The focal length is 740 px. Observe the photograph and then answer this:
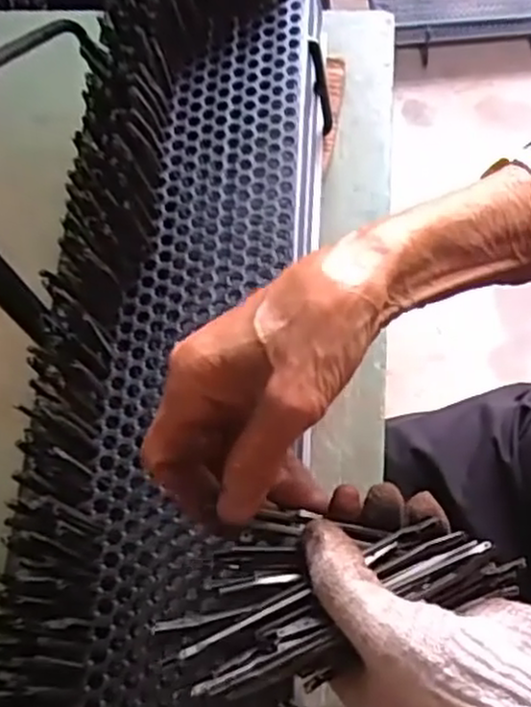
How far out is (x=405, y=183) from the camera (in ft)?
4.647

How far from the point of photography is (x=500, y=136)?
1.390 metres

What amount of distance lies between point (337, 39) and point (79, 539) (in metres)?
0.454

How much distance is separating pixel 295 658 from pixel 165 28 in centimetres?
39.6

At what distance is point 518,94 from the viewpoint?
137.9 cm

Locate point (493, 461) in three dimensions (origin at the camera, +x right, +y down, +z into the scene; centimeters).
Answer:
(16.7, 7.9, 50.9)

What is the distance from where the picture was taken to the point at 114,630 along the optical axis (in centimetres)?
37.2

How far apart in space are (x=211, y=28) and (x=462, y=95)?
1001 mm

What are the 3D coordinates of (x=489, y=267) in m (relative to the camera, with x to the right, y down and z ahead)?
(0.111, -0.042, 0.355)

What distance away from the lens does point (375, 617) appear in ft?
0.936

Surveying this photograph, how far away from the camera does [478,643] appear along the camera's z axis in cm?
27.0

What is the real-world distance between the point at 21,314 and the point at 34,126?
0.892ft

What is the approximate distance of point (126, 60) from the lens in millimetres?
490

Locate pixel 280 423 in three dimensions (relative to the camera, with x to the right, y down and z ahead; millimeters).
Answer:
(8, 30, 308)

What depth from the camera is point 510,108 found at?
53.94 inches

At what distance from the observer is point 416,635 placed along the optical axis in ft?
0.909
